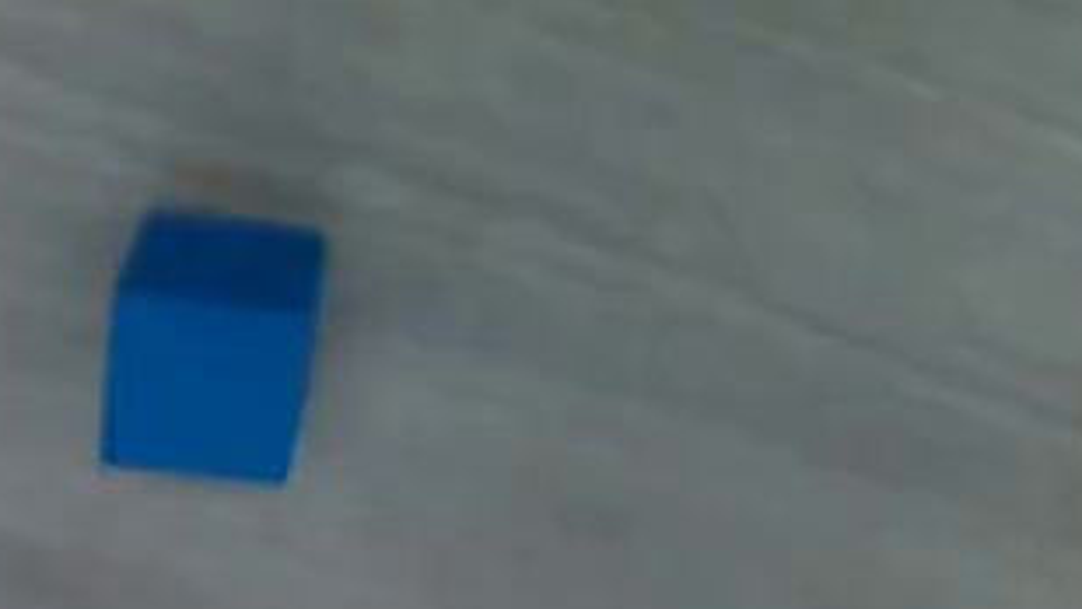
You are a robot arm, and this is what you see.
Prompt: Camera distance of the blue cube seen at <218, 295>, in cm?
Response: Around 27.5 cm

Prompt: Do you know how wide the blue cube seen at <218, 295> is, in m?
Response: Around 0.025 m

